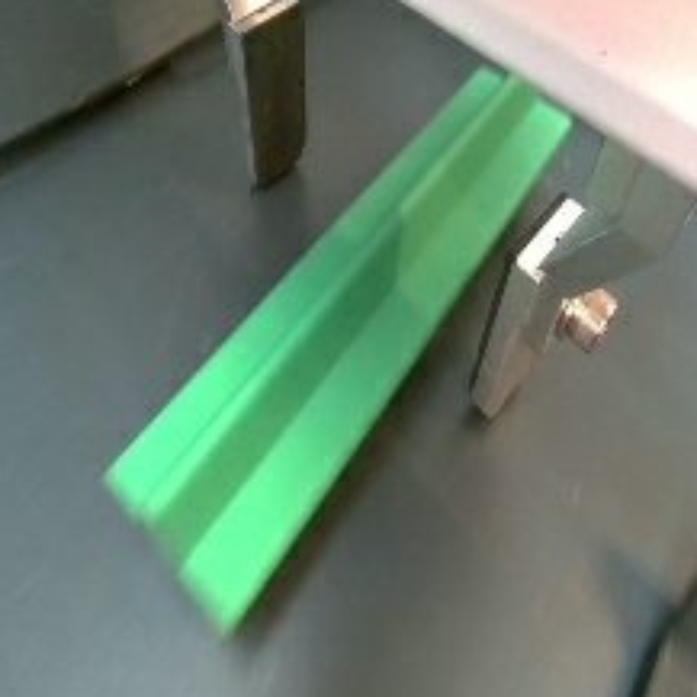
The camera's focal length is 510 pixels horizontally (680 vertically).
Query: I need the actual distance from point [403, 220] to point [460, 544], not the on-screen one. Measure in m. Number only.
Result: 0.06
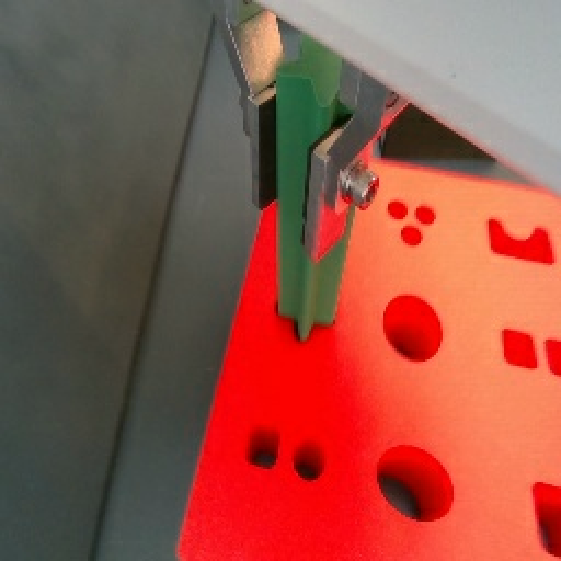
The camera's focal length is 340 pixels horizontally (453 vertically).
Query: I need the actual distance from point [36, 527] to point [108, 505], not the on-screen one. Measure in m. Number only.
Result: 0.04
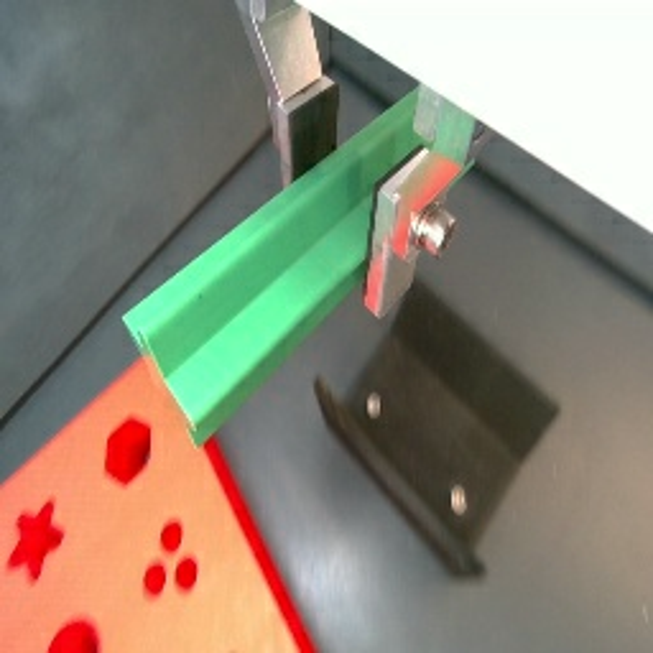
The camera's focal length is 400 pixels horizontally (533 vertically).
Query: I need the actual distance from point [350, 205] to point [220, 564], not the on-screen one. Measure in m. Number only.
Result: 0.19
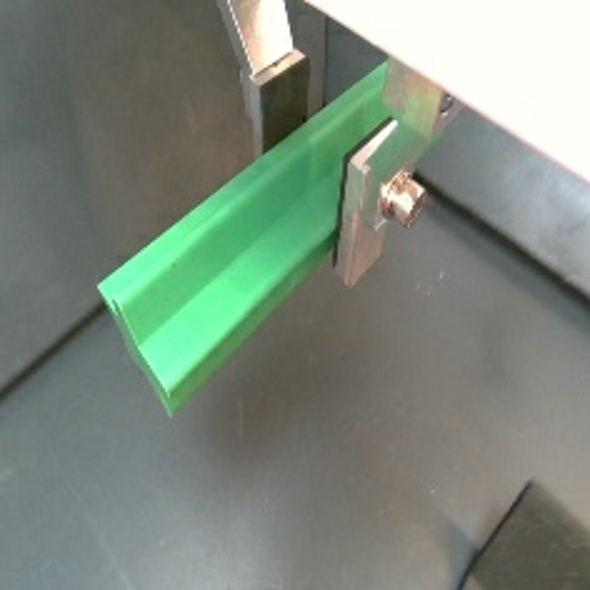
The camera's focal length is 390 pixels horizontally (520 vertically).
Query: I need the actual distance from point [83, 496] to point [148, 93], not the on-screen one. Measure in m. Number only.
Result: 0.17
